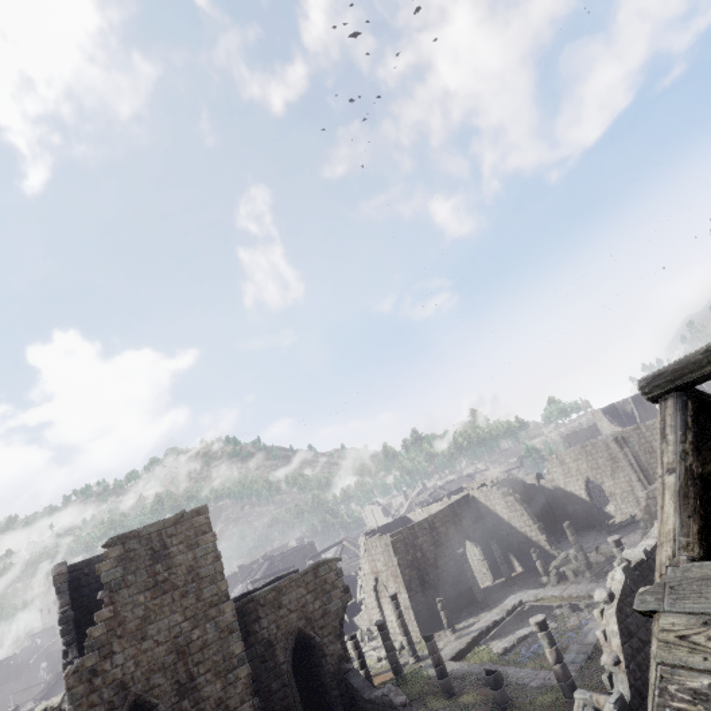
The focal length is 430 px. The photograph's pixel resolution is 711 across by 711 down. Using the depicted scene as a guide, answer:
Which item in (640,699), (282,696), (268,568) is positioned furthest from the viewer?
(268,568)

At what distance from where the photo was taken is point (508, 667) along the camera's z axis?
21.0m

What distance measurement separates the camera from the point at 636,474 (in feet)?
118

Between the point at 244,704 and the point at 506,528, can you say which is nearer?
the point at 244,704

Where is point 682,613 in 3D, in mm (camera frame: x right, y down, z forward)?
(2959, 2336, 3882)

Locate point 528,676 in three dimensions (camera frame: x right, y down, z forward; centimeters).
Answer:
(774, 1430, 1943)

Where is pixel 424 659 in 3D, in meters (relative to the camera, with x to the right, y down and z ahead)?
(4.30, 18.54, 26.82)

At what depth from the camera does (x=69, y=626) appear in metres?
19.4

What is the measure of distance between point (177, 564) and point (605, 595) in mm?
16549

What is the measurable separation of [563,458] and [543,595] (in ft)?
55.4

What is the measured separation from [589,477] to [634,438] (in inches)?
232

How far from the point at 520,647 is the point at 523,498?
19913 millimetres

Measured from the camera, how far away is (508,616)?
27.9 meters

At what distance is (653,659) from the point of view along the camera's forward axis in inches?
153

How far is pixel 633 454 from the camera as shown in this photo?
36.4m

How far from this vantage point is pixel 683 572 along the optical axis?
4.08 metres

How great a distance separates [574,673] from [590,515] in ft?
83.0

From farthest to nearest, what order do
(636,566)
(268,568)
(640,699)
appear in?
1. (268,568)
2. (636,566)
3. (640,699)

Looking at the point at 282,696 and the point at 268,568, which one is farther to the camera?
the point at 268,568

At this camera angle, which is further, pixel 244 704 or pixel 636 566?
pixel 244 704

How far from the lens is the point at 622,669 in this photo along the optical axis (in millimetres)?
12644

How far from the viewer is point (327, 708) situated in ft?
74.0

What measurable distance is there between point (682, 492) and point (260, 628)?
2067cm
